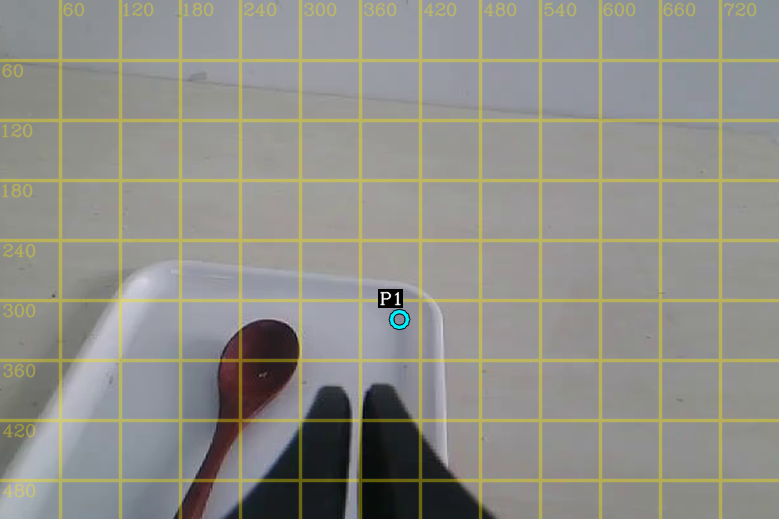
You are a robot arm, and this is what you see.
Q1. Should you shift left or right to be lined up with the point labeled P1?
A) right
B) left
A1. A) right

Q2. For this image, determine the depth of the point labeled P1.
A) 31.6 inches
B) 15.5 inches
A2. B) 15.5 inches

